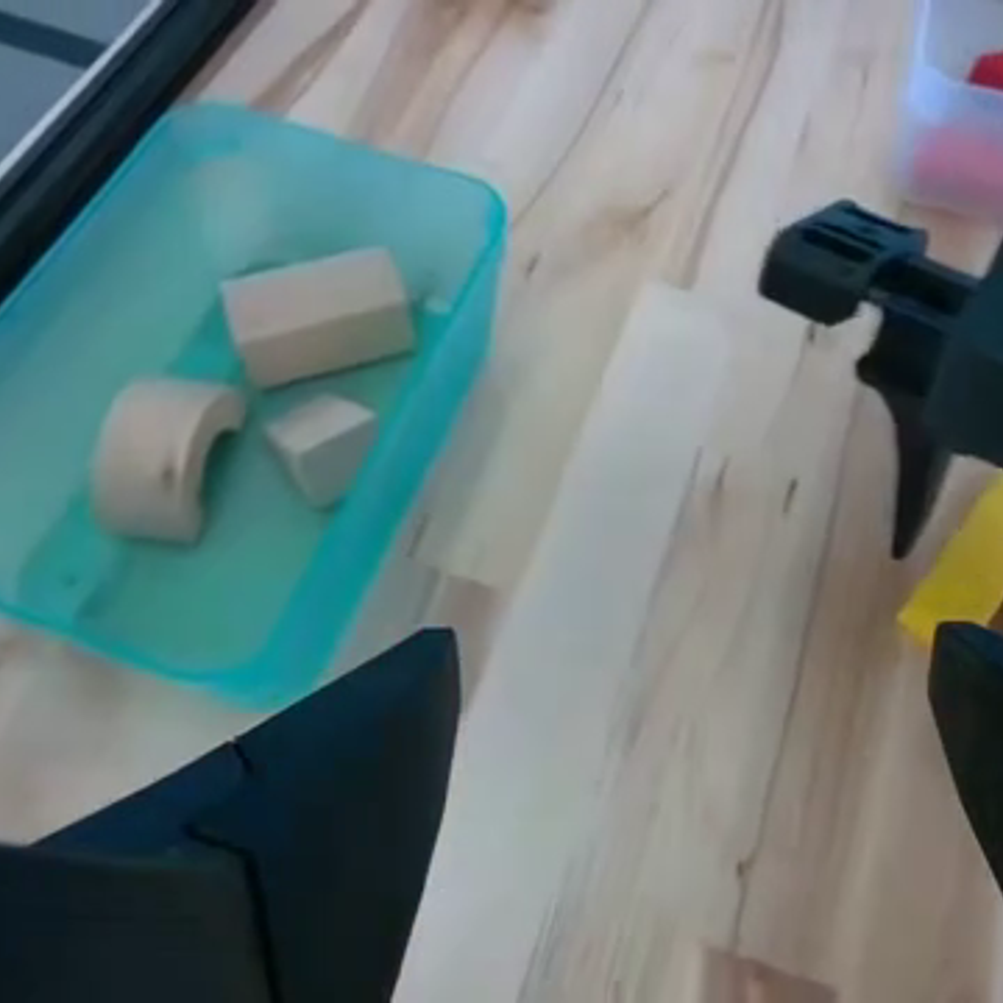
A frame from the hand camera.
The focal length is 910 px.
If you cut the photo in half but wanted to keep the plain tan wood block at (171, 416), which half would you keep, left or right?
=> left
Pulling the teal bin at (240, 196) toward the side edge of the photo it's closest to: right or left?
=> left
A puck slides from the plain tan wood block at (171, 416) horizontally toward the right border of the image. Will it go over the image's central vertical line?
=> yes
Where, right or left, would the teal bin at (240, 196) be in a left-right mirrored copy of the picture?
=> right
